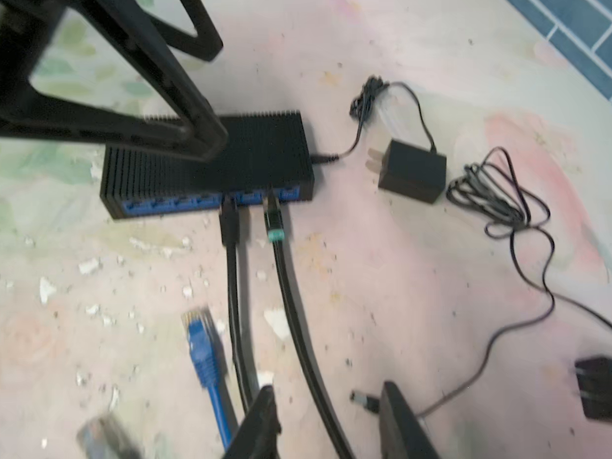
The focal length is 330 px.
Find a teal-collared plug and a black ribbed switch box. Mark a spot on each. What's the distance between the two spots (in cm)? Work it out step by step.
Teal-collared plug: at (275, 224), depth ≈ 23.1 cm
Black ribbed switch box: at (268, 141), depth ≈ 25.4 cm
Offset across the image ≈ 5.9 cm
Depth offset = 25.4 − 23.1 = 2.3 cm
Straight-line distance = √(offset across the image² + depth offset²) = √(5.9² + 2.3²) = 6.3 cm
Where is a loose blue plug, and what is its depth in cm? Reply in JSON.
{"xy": [201, 341], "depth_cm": 19.4}
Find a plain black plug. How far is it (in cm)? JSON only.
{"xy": [229, 224], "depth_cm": 22.5}
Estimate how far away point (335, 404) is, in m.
0.20
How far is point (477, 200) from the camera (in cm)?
29.5
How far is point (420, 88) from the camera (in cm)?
35.8
